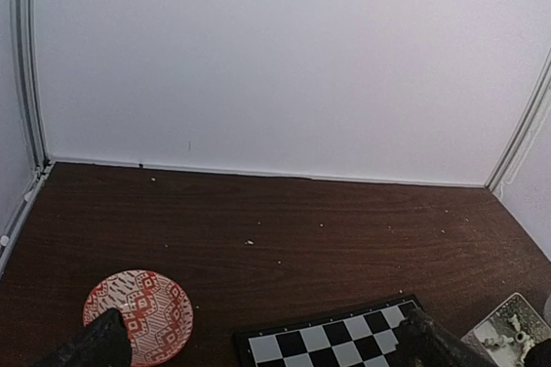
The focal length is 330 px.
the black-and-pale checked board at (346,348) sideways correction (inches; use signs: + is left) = -4.0
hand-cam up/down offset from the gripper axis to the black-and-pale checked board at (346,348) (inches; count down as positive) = 10.3
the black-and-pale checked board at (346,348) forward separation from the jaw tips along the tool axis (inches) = 6.3
